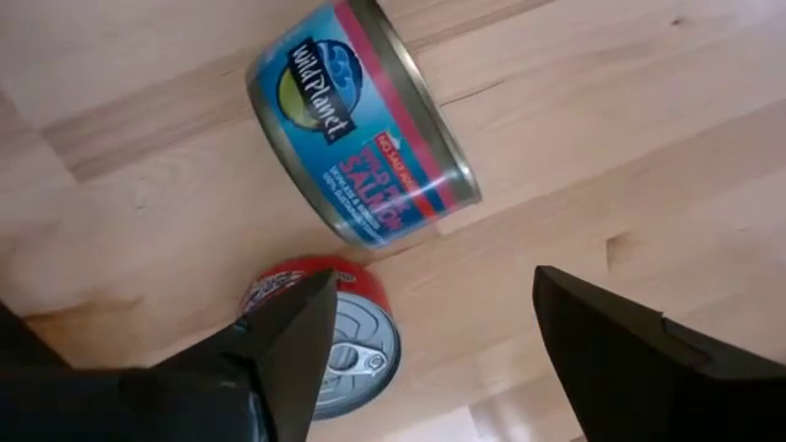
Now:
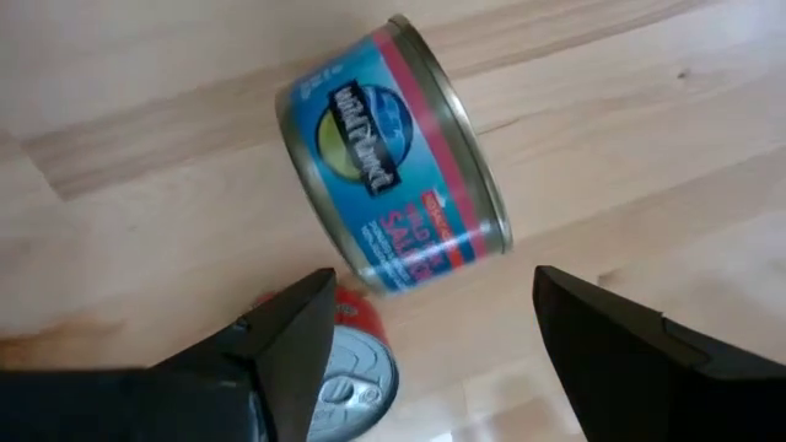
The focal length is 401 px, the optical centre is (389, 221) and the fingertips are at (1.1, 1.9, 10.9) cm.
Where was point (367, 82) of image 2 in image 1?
[321, 38]
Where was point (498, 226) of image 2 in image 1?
[460, 171]
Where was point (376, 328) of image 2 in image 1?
[376, 294]
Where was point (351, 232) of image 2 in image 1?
[315, 181]
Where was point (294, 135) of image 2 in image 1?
[259, 96]
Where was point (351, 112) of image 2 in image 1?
[307, 67]
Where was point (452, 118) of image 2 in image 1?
[399, 65]
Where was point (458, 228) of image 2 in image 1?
[416, 171]
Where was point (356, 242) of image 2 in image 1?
[321, 191]
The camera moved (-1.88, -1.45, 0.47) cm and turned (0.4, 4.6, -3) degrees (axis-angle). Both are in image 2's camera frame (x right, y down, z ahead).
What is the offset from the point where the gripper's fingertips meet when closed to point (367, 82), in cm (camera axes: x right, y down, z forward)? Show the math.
Same point in image 1: (321, 38)
Lens distortion: small
Corrected for the turn = (321, 38) rotated by (-0.4, -4.6, 3) degrees = (297, 34)
Shift in x = 297 − 367 = -70 px
Pixels from centre = 297 − 389 = -92 px
Depth = (focal length × move right − pixels from centre × move ahead) / shift = (401 × (-1.88) − (-92) × 0.47) / (-70) = (-753.88 − (-43.24)) / (-70) = -710.64 / (-70) = 10.2 cm
Right of the camera = (x − centre x) × depth / focal length = (367 − 389) × 10.2 / 401 = -0.6 cm
Down from the camera = (y − centre y) × depth / focal length = (82 − 221) × 10.2 / 401 = -3.5 cm
From the fingertips = (right, down, depth) − fingertips = (-0.6, -3.5, 10.2) − (1.1, 1.9, 10.9) = (-1.7, -5.4, -0.7) cm
Would closing now pinch that exact spot? no
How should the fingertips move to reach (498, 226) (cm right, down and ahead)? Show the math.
Same point in image 1: (460, 171)
Lens distortion: small
Corrected for the turn = (460, 171) rotated by (-0.4, -4.6, 3) degrees = (430, 177)
Shift in x = 430 − 498 = -68 px
Pixels from centre = 430 − 389 = 41 px
Depth = (focal length × move right − pixels from centre × move ahead) / shift = (401 × (-1.88) − 41 × 0.47) / (-68) = (-753.88 − 19.27) / (-68) = -773.15 / (-68) = 11.4 cm
Right of the camera = (x − centre x) × depth / focal length = (498 − 389) × 11.4 / 401 = 3.1 cm
Down from the camera = (y − centre y) × depth / focal length = (226 − 221) × 11.4 / 401 = 0.1 cm
From the fingertips = (right, down, depth) − fingertips = (3.1, 0.1, 11.4) − (1.1, 1.9, 10.9) = (2.0, -1.8, 0.5) cm
Would closing now pinch that exact spot? maybe
